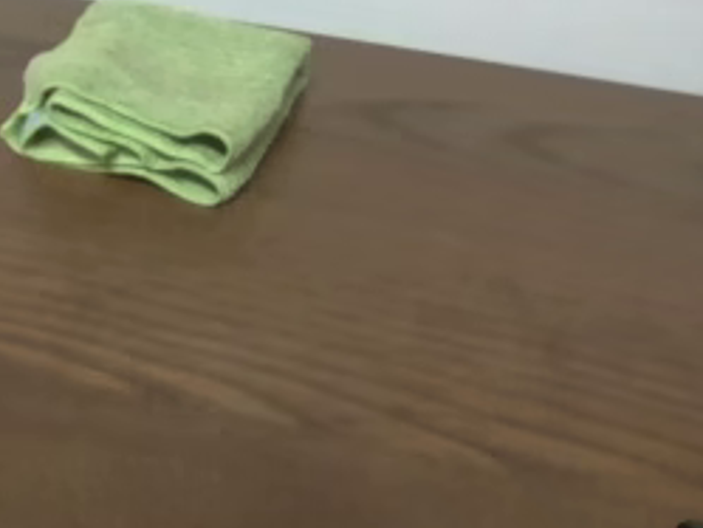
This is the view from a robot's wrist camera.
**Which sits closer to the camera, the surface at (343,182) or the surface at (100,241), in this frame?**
surface at (100,241)

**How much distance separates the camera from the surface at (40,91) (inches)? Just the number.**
16.8

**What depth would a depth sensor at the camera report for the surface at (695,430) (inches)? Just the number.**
14.3

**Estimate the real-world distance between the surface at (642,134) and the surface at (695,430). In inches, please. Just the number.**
9.7

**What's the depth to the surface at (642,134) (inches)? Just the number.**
22.1

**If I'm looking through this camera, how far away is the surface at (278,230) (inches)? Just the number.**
16.8

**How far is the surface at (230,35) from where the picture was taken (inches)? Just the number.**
20.1

